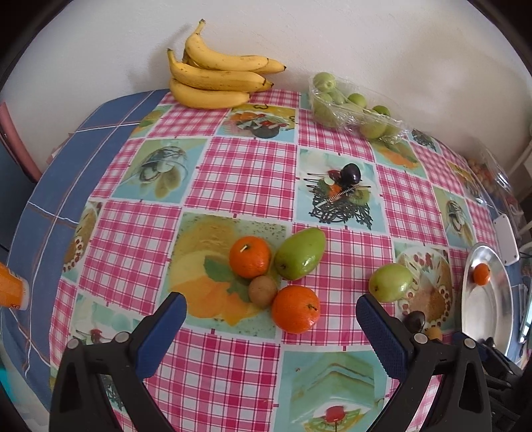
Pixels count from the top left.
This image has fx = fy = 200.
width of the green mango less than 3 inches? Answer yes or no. yes
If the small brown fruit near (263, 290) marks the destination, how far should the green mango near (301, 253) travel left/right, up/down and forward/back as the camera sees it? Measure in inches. left by 1.3 inches / down by 1.2 inches / back by 0.2 inches
